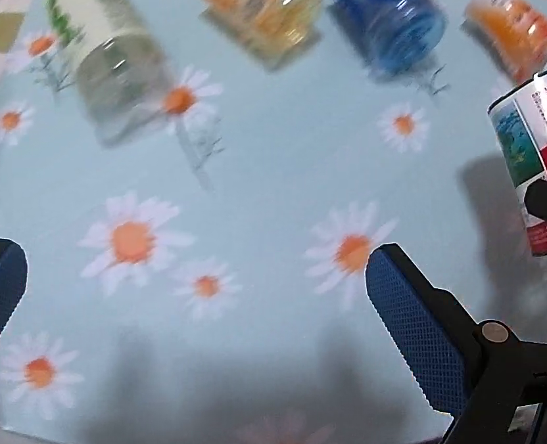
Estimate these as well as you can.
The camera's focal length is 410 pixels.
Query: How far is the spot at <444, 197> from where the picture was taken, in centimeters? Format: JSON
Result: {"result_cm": 26.3}
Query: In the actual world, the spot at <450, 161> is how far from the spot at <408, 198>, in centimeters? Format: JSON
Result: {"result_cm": 4.8}
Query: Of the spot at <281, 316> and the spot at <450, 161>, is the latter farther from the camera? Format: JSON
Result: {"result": true}
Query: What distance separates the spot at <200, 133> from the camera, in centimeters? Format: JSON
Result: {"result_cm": 25.7}
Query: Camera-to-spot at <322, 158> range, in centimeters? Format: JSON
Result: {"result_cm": 26.2}
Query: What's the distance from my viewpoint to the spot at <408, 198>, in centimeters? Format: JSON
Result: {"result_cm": 26.0}
